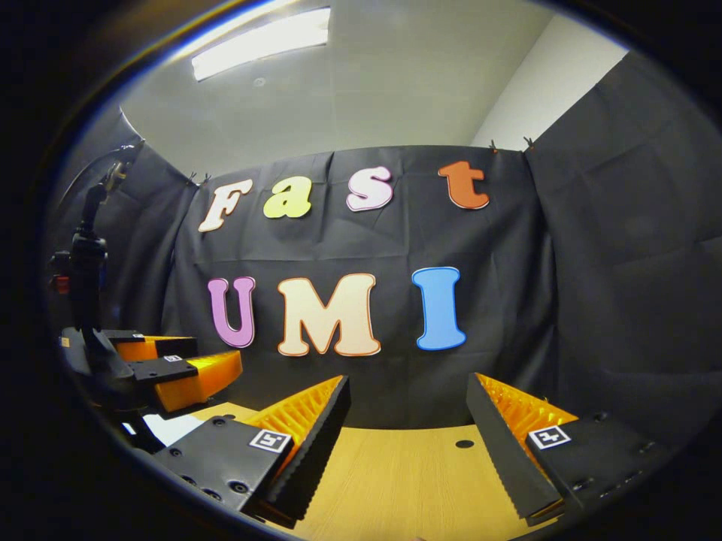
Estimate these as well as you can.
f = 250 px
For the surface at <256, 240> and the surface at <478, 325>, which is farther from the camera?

The surface at <256, 240>.

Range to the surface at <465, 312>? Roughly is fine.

30 in.

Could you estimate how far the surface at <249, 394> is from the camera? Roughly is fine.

32 in.

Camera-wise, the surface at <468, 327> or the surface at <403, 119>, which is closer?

The surface at <468, 327>.

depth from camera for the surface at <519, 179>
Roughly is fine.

37 in.

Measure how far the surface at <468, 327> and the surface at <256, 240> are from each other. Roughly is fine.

39 in.

